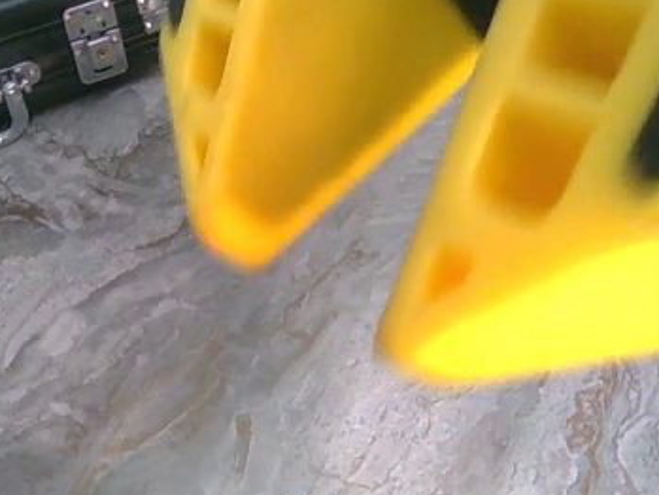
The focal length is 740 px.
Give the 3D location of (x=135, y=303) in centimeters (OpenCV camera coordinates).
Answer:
(-8.2, 2.3, 30.7)

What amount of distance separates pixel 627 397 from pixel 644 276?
0.734ft

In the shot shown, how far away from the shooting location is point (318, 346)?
289 mm

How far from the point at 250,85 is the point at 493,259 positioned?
1.99 inches

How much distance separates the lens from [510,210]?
0.08 metres

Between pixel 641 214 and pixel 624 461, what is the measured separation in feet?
0.71

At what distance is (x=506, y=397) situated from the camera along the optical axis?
0.892 feet

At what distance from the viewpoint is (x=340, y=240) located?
33.3 centimetres

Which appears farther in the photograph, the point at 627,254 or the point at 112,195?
the point at 112,195

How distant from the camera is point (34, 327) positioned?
0.30 m

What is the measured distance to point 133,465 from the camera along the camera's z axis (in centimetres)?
25.1

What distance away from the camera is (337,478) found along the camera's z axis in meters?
0.25

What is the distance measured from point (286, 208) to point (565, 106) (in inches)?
2.30

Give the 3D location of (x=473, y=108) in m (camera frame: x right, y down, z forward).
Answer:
(0.014, -0.014, 0.078)

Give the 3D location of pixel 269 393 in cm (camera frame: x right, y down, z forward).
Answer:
(-2.3, 5.5, 27.3)

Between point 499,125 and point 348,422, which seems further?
point 348,422

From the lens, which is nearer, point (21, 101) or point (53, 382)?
point (53, 382)

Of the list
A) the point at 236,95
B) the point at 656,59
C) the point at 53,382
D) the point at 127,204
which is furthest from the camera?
the point at 127,204

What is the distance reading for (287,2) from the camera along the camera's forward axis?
109 millimetres

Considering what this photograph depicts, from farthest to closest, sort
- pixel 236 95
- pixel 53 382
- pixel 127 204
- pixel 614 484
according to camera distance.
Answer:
1. pixel 127 204
2. pixel 53 382
3. pixel 614 484
4. pixel 236 95

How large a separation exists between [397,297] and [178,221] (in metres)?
0.27

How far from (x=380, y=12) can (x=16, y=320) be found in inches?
9.27

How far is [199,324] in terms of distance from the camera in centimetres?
29.8
